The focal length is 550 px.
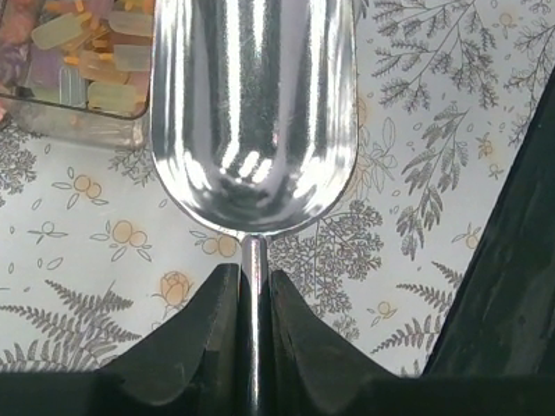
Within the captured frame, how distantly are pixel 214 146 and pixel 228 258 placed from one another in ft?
0.592

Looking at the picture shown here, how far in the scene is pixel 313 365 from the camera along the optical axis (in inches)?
3.20

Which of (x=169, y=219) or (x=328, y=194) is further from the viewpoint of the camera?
(x=169, y=219)

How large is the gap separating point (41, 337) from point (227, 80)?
0.703 ft

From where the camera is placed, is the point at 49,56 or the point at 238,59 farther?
the point at 49,56

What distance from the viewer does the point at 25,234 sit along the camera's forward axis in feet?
0.985

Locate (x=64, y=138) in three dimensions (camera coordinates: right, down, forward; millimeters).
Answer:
(-124, -40, 312)

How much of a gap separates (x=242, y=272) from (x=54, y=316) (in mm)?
200

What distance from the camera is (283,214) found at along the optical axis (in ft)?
0.475

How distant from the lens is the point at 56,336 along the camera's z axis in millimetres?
294

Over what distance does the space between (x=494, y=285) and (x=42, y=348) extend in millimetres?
273

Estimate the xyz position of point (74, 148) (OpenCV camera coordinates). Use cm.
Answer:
(-11.8, -3.5, 31.3)

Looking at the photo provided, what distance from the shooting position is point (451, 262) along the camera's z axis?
345mm

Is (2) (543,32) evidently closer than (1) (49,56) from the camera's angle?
No

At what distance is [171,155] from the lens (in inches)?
5.74

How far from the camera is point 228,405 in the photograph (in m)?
0.109

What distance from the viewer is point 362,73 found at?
35.6 centimetres
